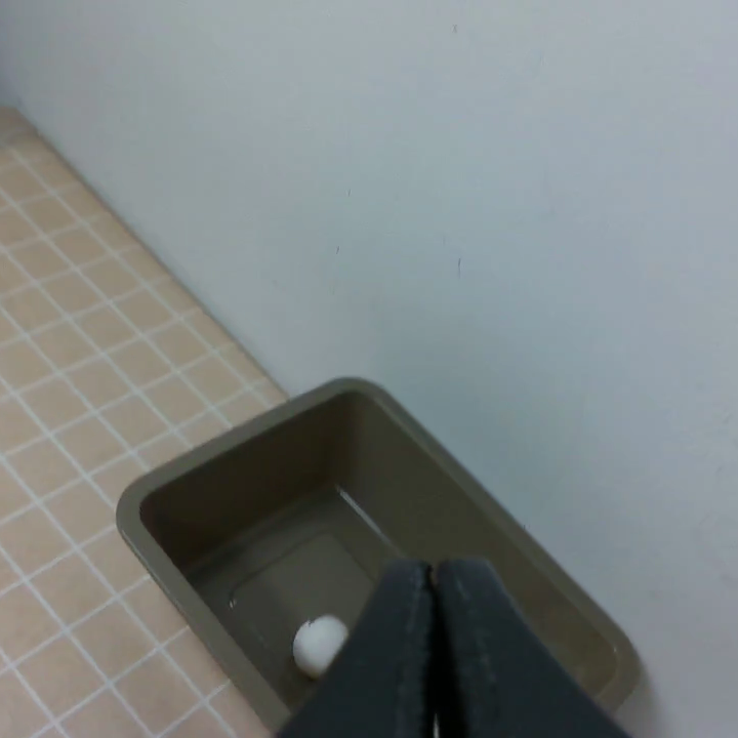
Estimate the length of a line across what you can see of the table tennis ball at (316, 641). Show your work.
Physical size ~ 4.1 cm
Edge pixels: (300, 669), (333, 616)
Size in the image = sqrt((333 - 300)**2 + (669 - 616)**2) = 62 px
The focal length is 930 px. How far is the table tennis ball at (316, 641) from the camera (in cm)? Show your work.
Depth = focal length * physical size / size in the image = 930 * 4.1 / 62 = 61.5 cm
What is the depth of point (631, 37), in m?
0.46
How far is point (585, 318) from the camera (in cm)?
55.1
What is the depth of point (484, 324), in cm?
61.3
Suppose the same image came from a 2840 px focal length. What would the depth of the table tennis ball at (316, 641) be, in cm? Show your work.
Depth = focal length * physical size / size in the image = 2840 * 4.1 / 62 = 187.8 cm
